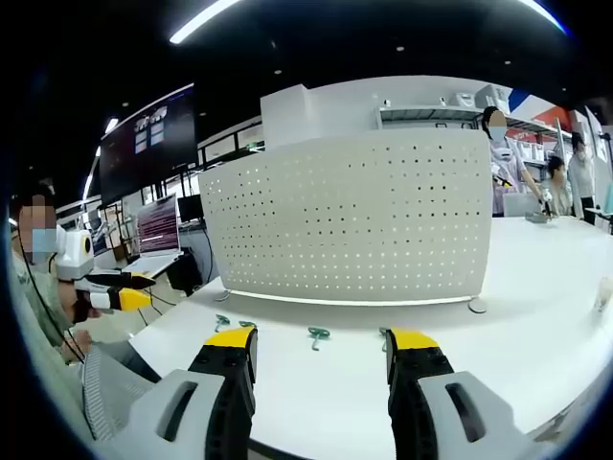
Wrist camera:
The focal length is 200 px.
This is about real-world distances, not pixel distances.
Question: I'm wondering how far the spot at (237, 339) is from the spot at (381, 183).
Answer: 34.9 cm

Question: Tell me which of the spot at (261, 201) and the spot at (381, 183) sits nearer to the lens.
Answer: the spot at (381, 183)

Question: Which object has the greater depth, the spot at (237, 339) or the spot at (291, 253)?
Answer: the spot at (291, 253)

